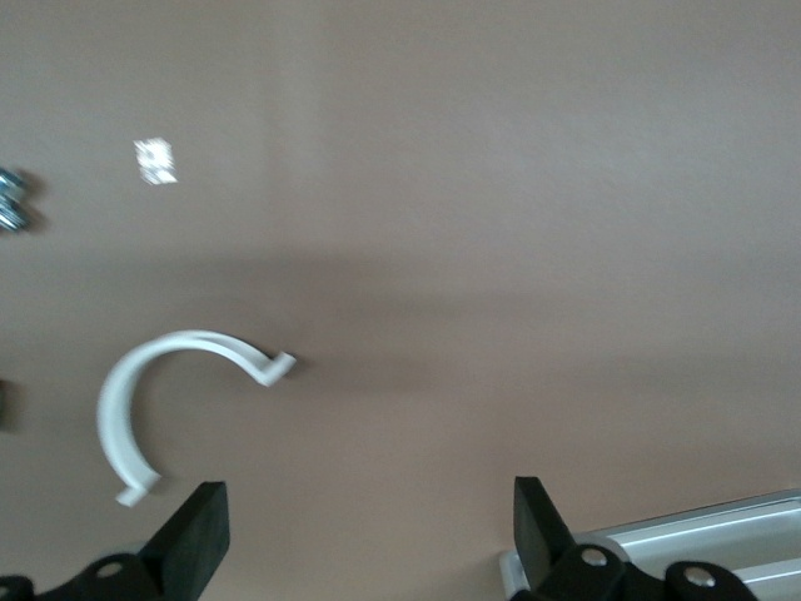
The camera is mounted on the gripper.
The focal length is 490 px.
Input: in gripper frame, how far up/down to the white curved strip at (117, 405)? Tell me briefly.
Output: Shift 45 millimetres down.
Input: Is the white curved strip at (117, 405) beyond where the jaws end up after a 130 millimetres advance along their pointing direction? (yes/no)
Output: Yes.
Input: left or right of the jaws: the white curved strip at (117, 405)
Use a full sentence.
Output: Aligning the TCP with the white curved strip at (117, 405) requires a shift to the left.
